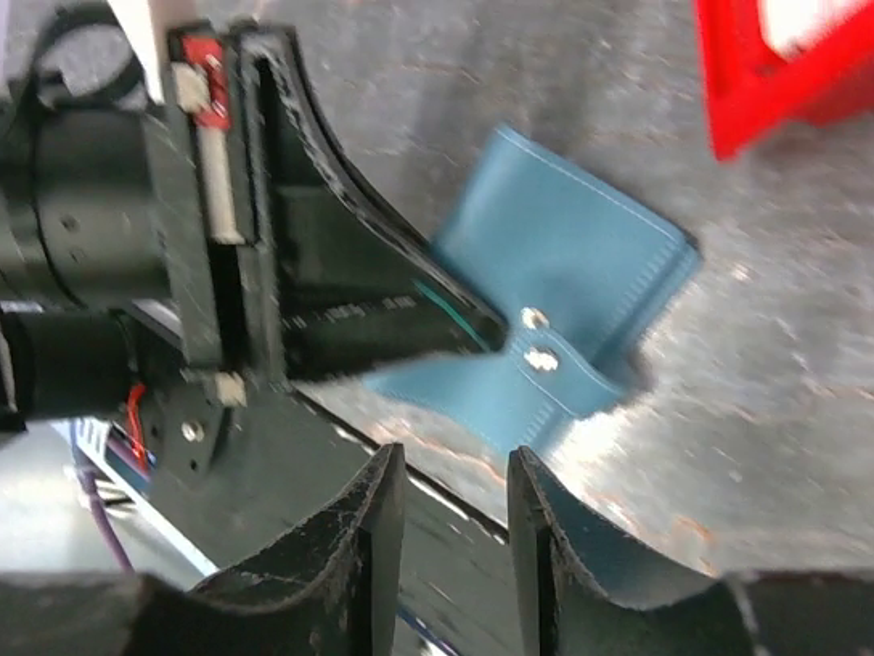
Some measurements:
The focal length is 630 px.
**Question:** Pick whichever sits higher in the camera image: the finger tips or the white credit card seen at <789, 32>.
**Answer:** The white credit card seen at <789, 32>

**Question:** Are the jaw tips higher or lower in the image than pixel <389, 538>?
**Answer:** Higher

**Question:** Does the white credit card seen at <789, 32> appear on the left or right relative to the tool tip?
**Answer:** Right

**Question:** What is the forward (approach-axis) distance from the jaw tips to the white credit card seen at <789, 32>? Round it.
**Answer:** 3 inches

